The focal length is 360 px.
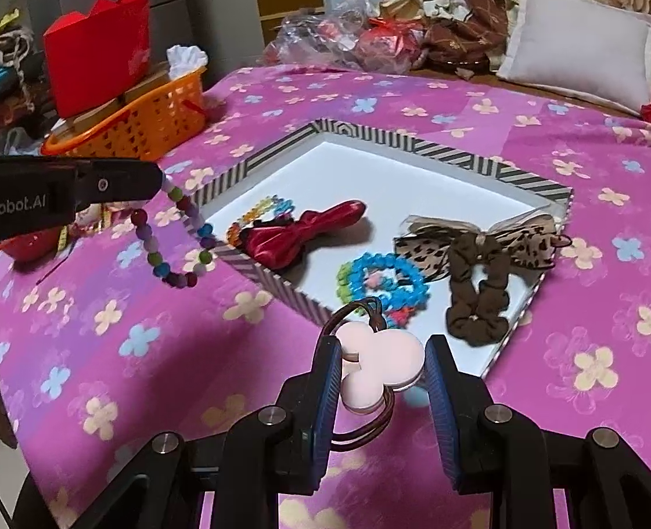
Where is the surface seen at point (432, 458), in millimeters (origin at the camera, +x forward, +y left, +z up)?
(176, -58, -111)

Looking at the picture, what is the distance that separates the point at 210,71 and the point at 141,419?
1791 mm

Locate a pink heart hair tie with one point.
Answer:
(382, 366)

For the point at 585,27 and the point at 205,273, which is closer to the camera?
the point at 205,273

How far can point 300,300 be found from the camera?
0.246 metres

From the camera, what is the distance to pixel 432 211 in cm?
32.8

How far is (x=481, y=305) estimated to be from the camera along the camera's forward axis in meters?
0.220

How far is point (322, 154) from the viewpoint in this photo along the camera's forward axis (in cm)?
44.3

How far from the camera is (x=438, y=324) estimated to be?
0.784 feet

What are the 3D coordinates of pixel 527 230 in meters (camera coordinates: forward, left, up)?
(0.232, -0.147, 0.025)

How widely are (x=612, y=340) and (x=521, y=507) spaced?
229 mm

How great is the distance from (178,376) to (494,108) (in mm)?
562

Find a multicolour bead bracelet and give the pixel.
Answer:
(176,244)

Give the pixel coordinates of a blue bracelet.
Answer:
(390, 280)

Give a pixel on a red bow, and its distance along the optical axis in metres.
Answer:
[308, 230], 0.300 metres

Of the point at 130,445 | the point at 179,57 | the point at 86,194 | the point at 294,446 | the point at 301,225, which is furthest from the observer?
the point at 179,57

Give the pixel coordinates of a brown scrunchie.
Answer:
[477, 292]

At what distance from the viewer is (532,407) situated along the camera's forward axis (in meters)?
0.181

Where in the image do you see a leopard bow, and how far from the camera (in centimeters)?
(518, 244), 23.6 centimeters

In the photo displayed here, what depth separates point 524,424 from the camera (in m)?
0.067

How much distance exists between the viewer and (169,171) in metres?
0.509

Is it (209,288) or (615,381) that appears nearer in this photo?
(615,381)

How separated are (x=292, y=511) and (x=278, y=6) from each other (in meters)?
1.552
